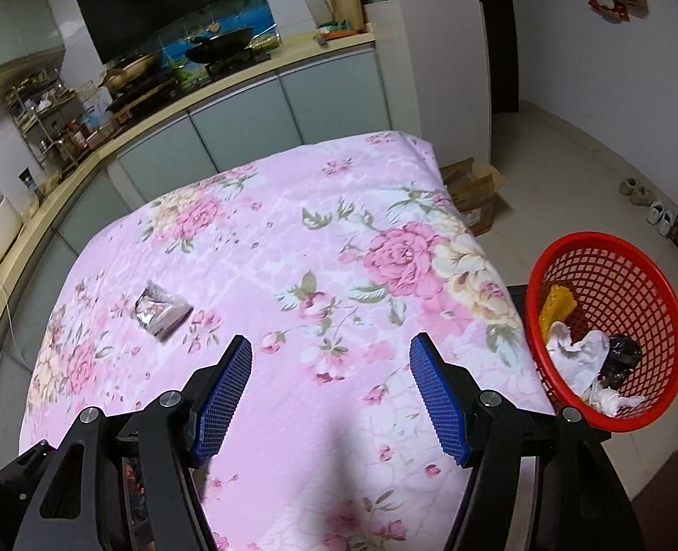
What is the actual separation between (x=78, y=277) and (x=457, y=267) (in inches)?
23.21

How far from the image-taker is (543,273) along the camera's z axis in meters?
0.232

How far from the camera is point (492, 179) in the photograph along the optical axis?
3.169 feet

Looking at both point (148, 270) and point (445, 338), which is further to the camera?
point (148, 270)

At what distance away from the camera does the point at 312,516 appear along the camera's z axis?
14.6 centimetres

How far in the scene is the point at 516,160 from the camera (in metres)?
1.401

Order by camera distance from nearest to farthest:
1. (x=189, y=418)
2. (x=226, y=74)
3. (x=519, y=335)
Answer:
(x=189, y=418) → (x=519, y=335) → (x=226, y=74)

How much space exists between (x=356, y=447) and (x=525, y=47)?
2523 millimetres

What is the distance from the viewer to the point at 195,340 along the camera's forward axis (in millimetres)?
262

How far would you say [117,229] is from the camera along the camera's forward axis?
0.434 m

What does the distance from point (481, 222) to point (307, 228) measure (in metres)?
0.990

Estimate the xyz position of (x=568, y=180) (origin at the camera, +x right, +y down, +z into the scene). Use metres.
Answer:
(1.248, -0.499, 1.210)

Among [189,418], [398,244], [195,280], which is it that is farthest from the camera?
[195,280]

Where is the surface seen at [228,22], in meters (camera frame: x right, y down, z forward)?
(-0.553, -1.281, 1.039)

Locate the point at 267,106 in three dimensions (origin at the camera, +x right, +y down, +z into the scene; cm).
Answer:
(-26.6, -63.3, 98.1)

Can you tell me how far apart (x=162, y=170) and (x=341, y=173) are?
101.4cm

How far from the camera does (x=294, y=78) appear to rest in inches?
36.39

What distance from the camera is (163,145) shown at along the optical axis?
37.43 inches

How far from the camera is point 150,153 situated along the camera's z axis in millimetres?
952

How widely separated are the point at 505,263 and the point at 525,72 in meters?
1.755

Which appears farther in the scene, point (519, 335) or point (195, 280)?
point (195, 280)

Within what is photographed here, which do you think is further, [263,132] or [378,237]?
[263,132]

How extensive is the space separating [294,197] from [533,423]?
0.340 meters
